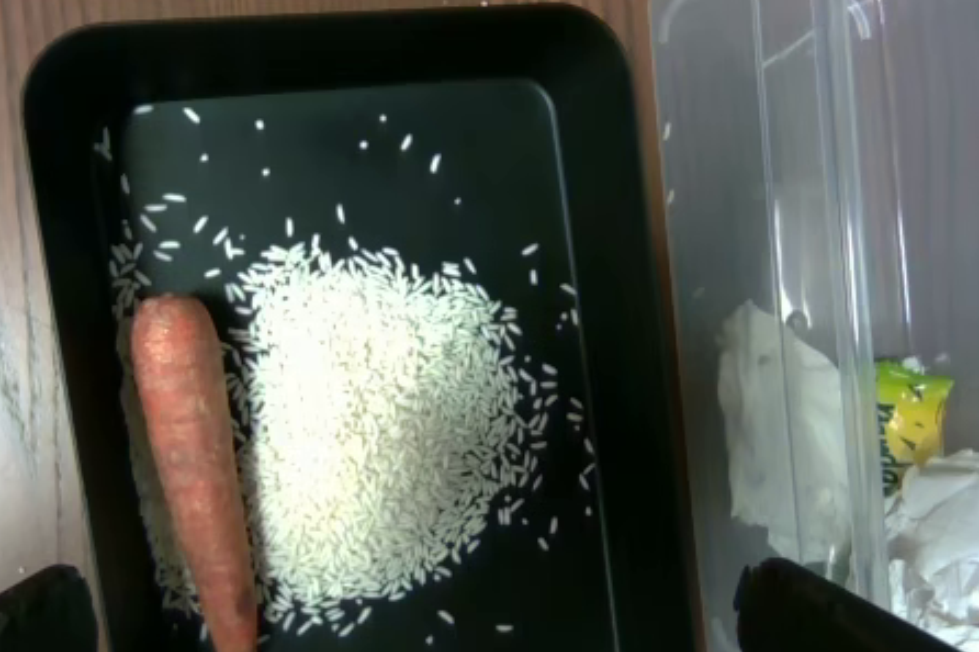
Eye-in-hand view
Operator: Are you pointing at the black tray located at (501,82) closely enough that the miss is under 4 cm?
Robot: Nope
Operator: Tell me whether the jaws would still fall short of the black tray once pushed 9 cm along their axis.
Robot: Yep
